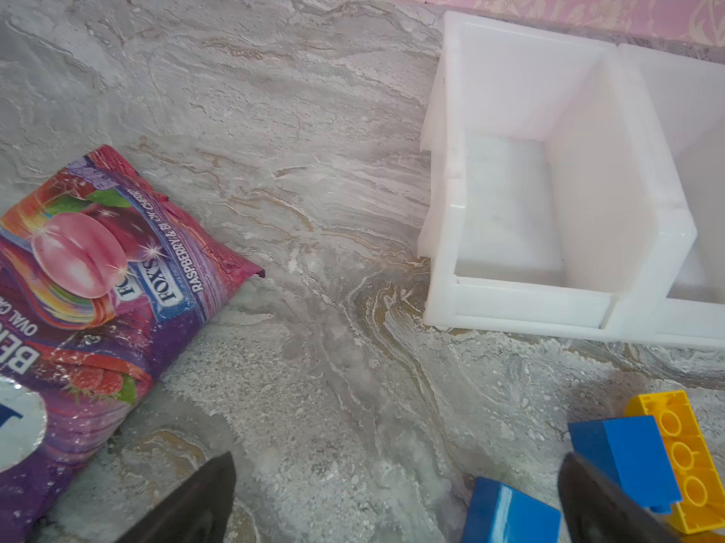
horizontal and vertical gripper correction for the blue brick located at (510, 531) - 5.2 centimeters right and 7.6 centimeters down
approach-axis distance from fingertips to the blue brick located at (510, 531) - 2.6 centimeters
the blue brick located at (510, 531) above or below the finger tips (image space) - below
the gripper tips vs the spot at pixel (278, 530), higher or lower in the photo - higher
